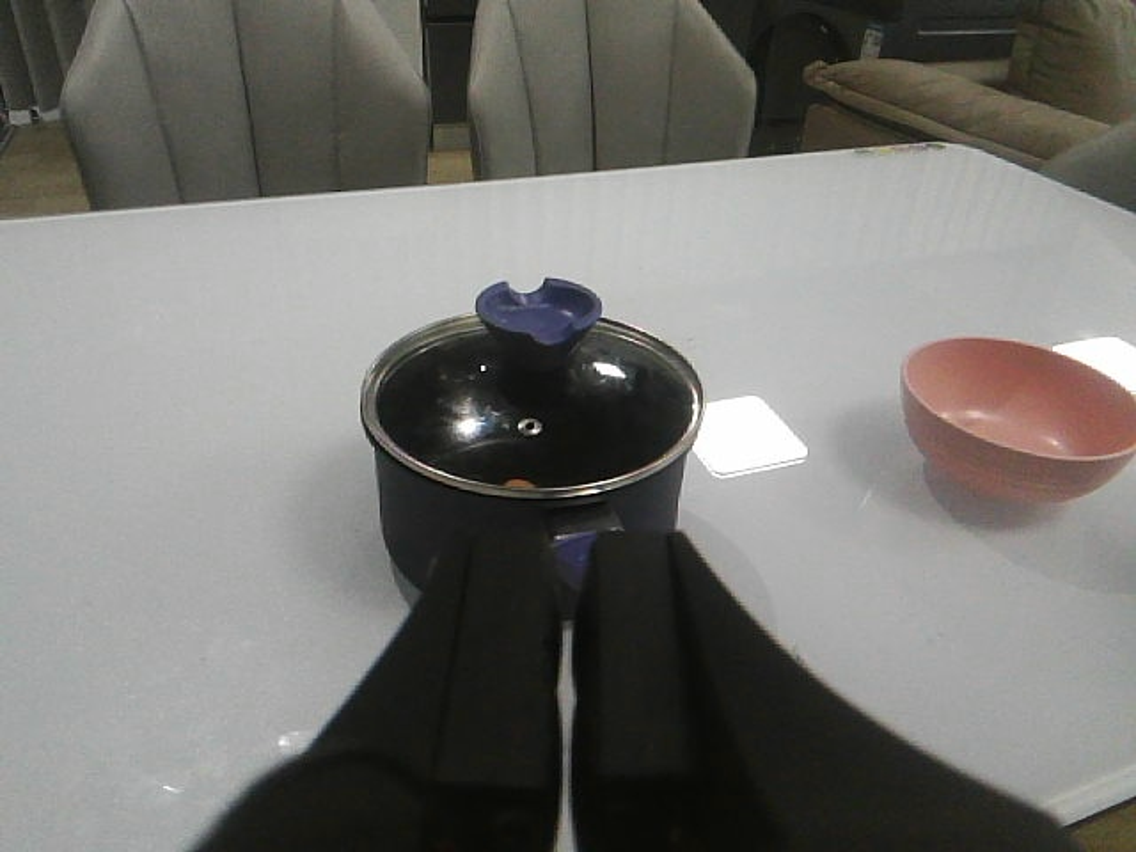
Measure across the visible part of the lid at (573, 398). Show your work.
Actual size ~ 16.6 cm
Edge pixels: (365, 422), (700, 385)
Apparent size = sqrt((700 - 365)**2 + (422 - 385)**2) = 337 px
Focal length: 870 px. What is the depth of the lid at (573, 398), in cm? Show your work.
Distance from the camera = focal length * actual size / apparent size = 870 * 16.6 / 337 = 42.9 cm
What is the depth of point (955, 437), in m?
0.48
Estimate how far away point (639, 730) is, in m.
0.08
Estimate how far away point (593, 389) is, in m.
0.43
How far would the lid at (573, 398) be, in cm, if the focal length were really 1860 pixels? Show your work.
Distance from the camera = focal length * actual size / apparent size = 1860 * 16.6 / 337 = 91.6 cm
